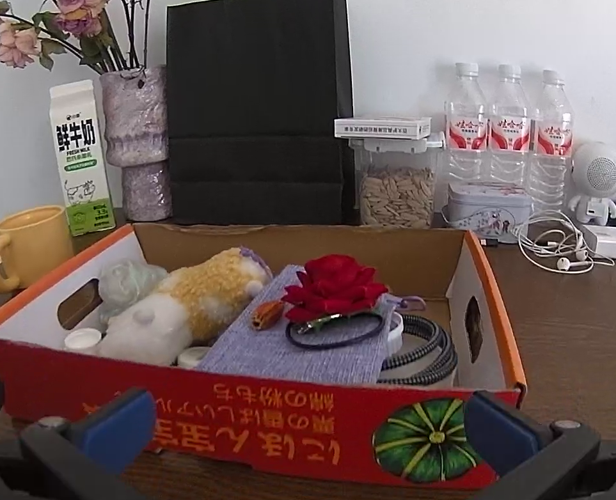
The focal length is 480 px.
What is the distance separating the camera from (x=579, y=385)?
294 millimetres

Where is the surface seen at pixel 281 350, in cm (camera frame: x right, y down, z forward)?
(-1.5, 5.4, 25.6)

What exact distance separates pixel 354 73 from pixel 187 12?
0.258m

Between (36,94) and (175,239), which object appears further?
(36,94)

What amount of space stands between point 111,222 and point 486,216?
0.539 metres

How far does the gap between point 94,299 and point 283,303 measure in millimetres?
194

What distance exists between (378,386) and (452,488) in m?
0.080

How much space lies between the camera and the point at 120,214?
2.453 ft

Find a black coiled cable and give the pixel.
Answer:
[431, 343]

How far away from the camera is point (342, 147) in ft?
1.988

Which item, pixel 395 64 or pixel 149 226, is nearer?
pixel 149 226

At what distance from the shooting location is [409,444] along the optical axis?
0.693ft

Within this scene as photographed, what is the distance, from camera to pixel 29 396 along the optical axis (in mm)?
258

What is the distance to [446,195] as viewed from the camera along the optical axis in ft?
2.064

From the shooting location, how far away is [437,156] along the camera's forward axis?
62.8 cm

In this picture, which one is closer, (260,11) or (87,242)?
(260,11)

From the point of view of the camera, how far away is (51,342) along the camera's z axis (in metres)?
0.321

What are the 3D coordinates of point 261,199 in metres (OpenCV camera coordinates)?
(-0.063, -0.069, 0.649)
